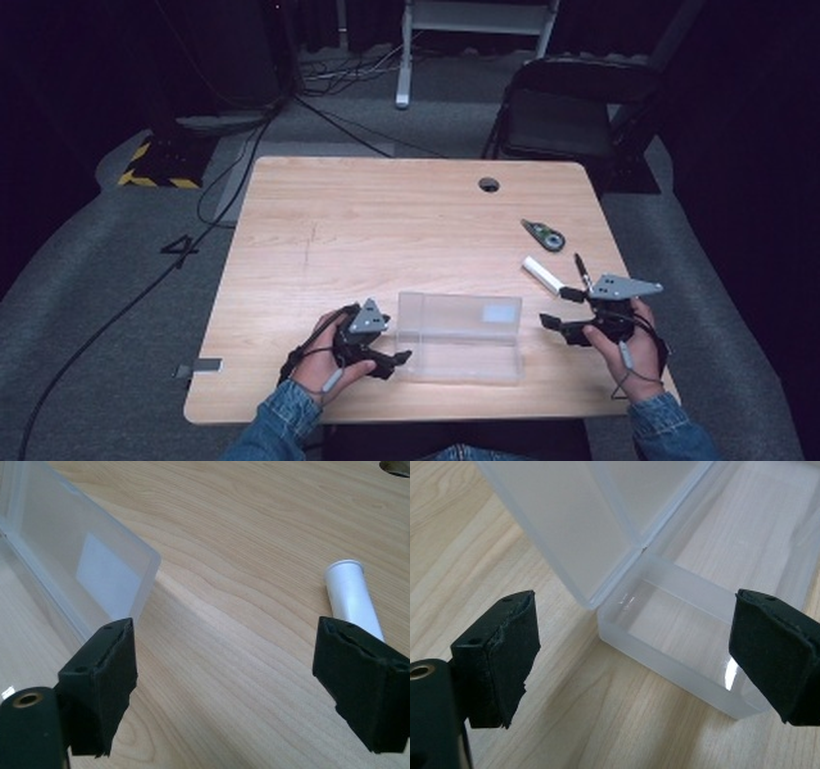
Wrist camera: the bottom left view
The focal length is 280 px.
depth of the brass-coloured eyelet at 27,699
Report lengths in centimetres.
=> 6.3 cm
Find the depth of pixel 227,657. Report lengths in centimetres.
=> 17.6 cm
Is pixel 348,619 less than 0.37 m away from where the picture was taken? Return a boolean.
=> true
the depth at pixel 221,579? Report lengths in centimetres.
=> 21.7 cm
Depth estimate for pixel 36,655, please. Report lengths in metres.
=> 0.179 m
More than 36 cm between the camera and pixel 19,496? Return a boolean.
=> false
